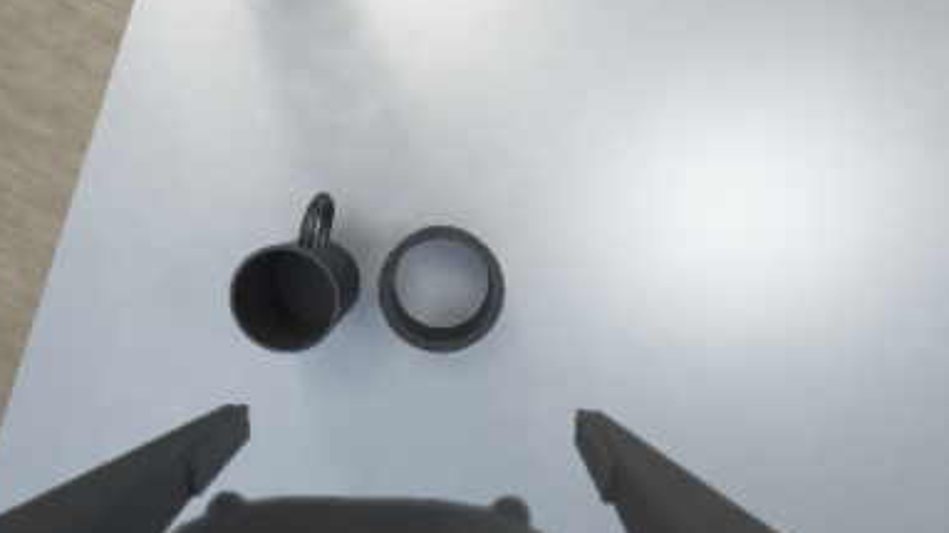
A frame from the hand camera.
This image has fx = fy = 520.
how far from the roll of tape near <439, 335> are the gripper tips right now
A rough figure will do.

Around 11 inches to the roll of tape near <439, 335>.

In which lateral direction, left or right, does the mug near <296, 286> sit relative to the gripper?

Left, no doubt.

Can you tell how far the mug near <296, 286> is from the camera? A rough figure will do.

Close to 16 inches.

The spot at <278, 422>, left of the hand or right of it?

left

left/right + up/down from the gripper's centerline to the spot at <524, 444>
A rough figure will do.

It needs 3 inches right and 6 inches down.

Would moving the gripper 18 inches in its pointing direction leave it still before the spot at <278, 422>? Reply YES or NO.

NO.

